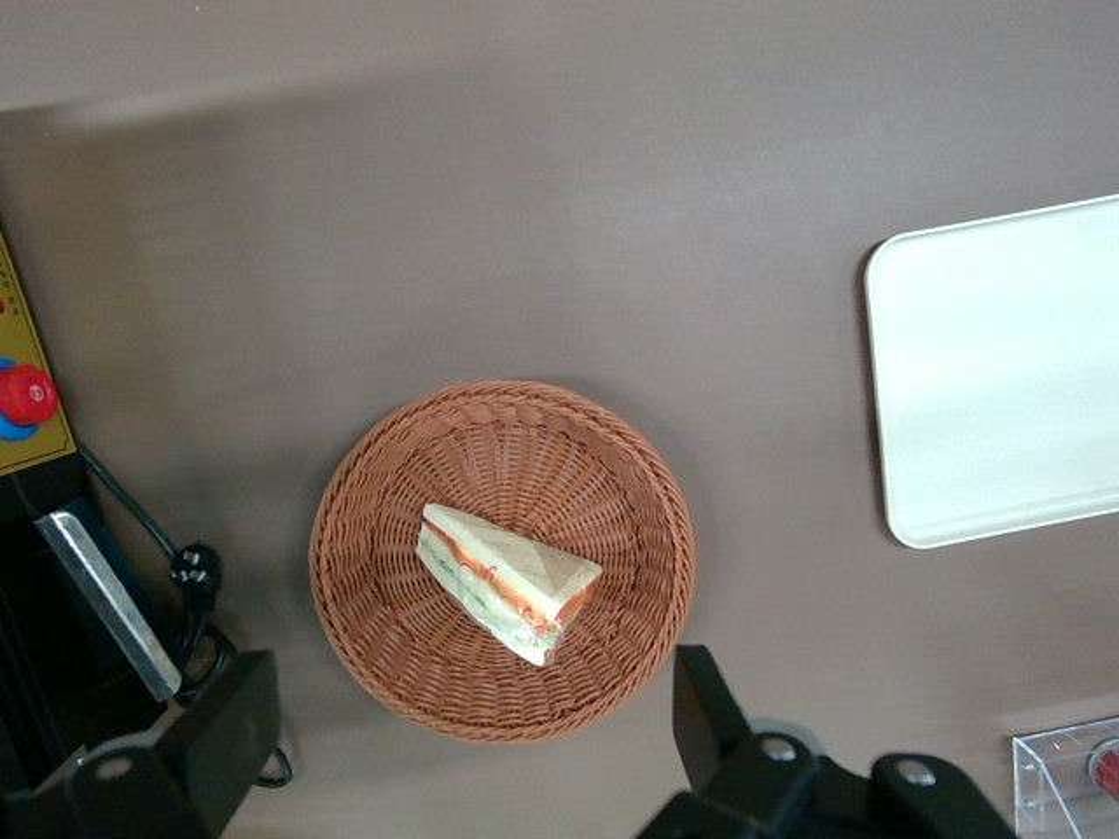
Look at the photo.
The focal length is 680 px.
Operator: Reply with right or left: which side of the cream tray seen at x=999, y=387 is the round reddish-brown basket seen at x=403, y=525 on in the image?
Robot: Left.
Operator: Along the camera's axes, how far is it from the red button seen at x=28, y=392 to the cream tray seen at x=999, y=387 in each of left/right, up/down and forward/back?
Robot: Right: 0.725 m / up: 0.010 m / forward: 0.106 m.
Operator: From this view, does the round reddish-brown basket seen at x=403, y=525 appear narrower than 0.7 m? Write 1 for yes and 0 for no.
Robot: 1
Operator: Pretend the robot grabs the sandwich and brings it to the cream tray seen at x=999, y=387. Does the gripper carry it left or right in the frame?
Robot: Right.
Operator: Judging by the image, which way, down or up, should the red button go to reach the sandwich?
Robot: Down.
